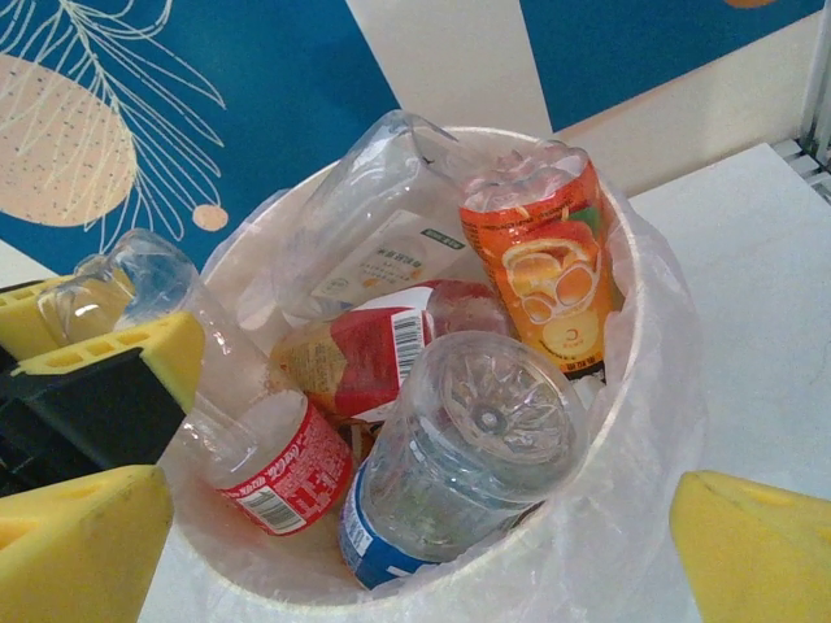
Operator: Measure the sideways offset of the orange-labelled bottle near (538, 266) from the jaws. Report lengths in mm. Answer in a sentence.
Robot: The left/right displacement of the orange-labelled bottle near (538, 266) relative to the tool tip is 52 millimetres right.
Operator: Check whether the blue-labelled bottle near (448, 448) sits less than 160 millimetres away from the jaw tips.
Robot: yes
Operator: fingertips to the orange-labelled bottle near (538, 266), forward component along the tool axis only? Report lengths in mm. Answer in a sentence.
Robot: Counting only the direction the gripper points, the orange-labelled bottle near (538, 266) is ahead of the jaw tips by 141 millimetres.
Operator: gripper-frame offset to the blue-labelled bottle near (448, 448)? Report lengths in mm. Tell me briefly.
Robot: It's 11 millimetres right, 54 millimetres down and 73 millimetres forward.
